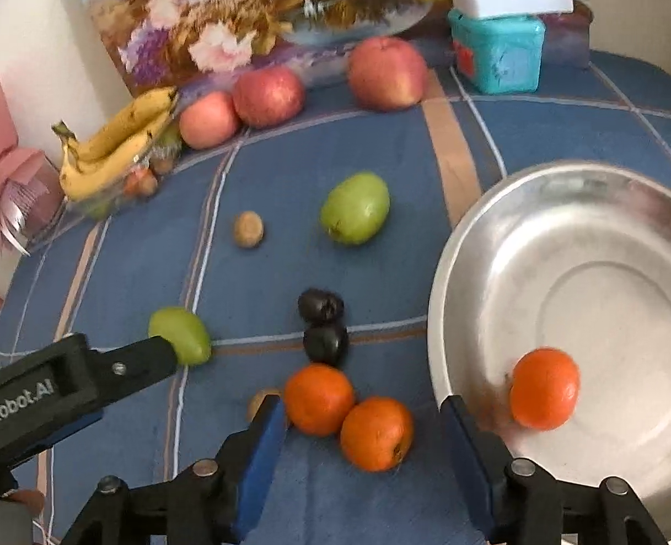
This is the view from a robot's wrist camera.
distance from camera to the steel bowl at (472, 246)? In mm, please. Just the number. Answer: 167
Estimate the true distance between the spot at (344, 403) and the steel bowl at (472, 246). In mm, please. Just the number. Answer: 103
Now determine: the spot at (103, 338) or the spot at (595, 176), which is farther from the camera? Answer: spot at (103, 338)
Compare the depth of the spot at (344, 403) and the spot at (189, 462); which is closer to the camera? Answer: spot at (344, 403)
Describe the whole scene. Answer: A table covered with a blue striped cloth holds scattered fruits, including orange, green and dark ones, with a shiny metal bowl on the right holding one orange fruit. Bananas and reddish fruits sit toward the back, near a floral picture and a teal container. A black gripper reaches in from the bottom of the view.
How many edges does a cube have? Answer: A cube has 12 edges.
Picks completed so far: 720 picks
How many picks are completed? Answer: 720 picks.
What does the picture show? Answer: A black robot gripper is over a table with a blue cloth, various fruits and a metal bowl.
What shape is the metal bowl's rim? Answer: The metal bowl's rim is round.
